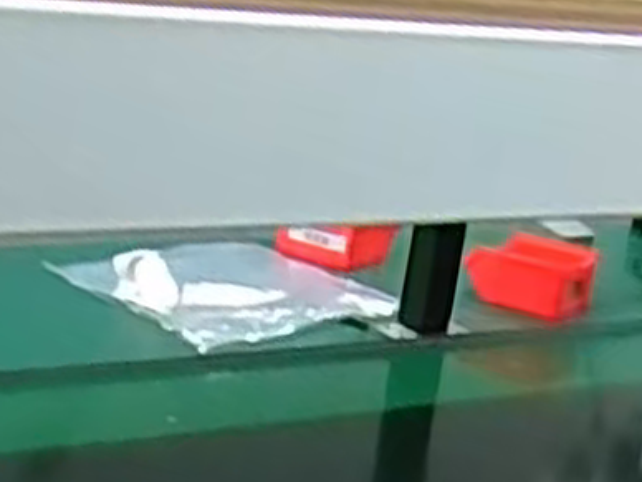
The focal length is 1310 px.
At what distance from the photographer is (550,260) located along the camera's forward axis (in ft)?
5.211

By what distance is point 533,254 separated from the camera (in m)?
1.583

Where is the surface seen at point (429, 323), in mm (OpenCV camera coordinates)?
(118, 91, 1445)

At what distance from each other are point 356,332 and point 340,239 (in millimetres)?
240

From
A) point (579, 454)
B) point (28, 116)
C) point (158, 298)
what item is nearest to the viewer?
point (28, 116)

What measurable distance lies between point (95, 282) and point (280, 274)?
27.9cm

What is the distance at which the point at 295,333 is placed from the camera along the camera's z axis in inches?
54.21

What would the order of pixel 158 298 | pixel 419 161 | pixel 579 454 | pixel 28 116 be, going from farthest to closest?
pixel 579 454, pixel 419 161, pixel 158 298, pixel 28 116

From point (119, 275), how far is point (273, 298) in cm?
18.4

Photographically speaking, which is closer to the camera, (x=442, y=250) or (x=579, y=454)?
(x=442, y=250)

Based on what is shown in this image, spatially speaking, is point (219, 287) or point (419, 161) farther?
point (419, 161)

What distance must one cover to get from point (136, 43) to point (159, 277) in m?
0.273

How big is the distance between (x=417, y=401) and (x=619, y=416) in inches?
23.75

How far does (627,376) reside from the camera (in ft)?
5.862

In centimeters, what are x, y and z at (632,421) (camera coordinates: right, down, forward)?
(46.6, 27.1, 199.9)

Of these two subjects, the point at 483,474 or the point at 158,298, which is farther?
the point at 483,474

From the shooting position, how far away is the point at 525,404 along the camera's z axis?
191.1 centimetres

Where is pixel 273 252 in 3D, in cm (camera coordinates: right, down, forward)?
(-6.1, 1.5, 169.9)

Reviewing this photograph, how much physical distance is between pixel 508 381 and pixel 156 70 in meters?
0.628

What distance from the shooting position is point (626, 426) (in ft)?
6.564

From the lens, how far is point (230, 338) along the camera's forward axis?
52.23 inches

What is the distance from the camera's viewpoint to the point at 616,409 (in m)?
1.989

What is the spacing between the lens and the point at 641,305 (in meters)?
1.763
